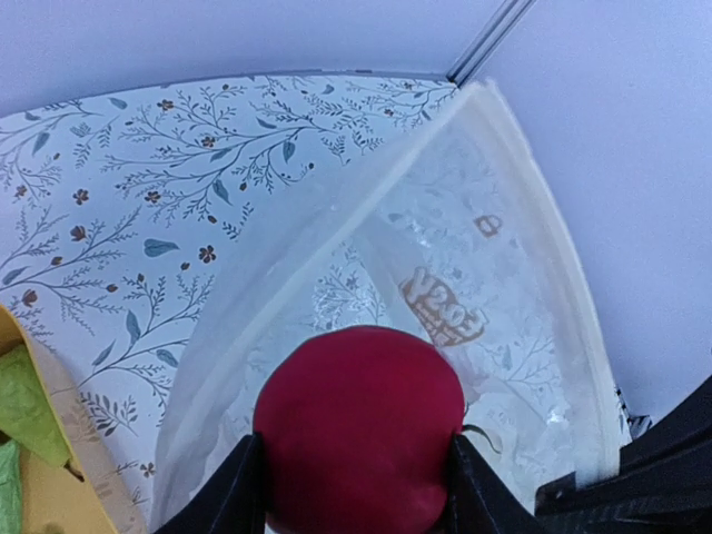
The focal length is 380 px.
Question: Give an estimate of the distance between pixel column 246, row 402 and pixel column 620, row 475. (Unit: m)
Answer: 0.278 metres

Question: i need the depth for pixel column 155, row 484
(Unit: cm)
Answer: 23.2 centimetres

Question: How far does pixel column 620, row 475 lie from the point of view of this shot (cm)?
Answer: 7.3 centimetres

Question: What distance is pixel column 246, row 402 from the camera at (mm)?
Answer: 293 millimetres

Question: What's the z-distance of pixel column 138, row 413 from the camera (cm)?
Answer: 25.1 centimetres

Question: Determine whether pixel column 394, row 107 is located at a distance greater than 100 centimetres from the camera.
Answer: no

